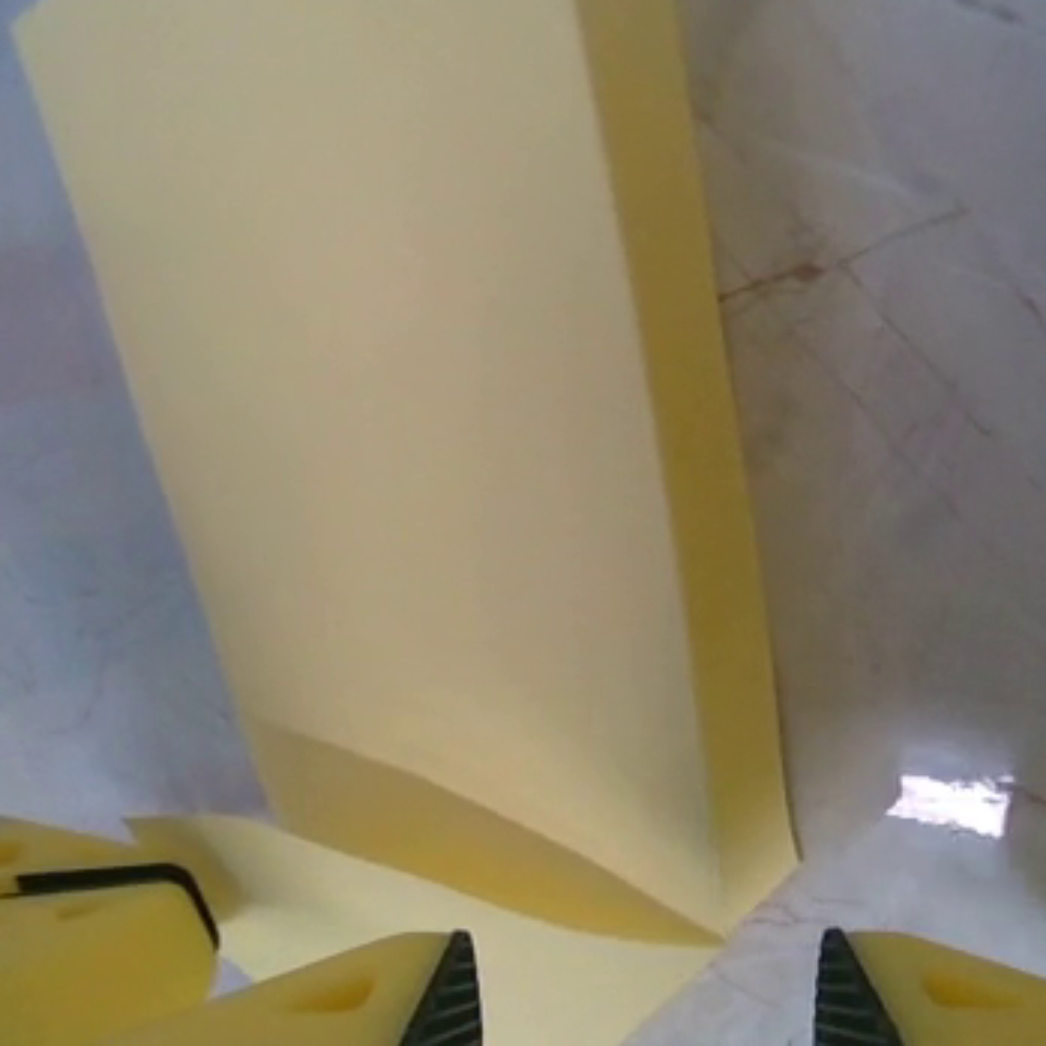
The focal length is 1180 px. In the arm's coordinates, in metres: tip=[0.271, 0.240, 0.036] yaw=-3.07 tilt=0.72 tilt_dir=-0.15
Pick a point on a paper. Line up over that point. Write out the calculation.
Paper: pixel (364, 106)
Spot straight below the gripper: (826, 848)
Error right in the picture ≈ -0.049 m
Error up in the picture ≈ 0.069 m
Picture right, in the arm's axes = (cos(yaw), sin(yaw)) = (cos(-3.07), sin(-3.07)) = (-0.997, -0.072)
Picture up, in the arm's axes = (-sin(yaw), cos(yaw)) = (0.072, -0.997)
Move = error right · picture right + error up · picture up = -0.049 · (-0.997, -0.072) + 0.069 · (0.072, -0.997) = (0.054, -0.065) m
Goal = tip + move = (0.271, 0.240) + (0.054, -0.065) = (0.325, 0.175) m
Length of the move = √(0.054² + (-0.065)²) = 0.085 m
Lined up to begin with (within 0.02 m)? 0.085 ≥ 0.02, so no
